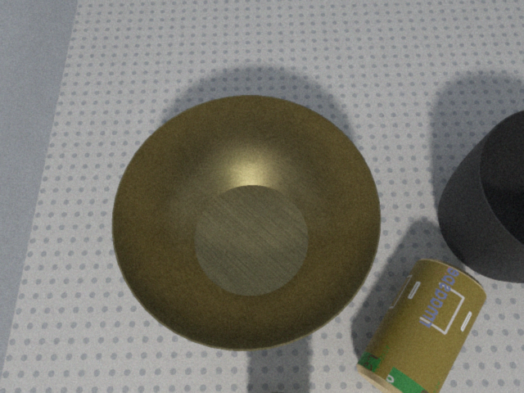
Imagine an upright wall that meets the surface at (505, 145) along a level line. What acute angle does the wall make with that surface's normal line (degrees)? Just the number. 84
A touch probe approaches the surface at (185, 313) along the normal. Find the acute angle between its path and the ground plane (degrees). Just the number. 28
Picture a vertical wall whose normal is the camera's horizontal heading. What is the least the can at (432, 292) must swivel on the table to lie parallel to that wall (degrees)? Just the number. 54
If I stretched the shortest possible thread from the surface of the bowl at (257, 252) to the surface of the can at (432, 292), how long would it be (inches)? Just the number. 1.9
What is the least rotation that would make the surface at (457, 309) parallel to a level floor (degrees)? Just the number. 12
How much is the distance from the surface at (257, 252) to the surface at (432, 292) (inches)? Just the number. 6.7
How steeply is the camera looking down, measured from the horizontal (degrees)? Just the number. 69
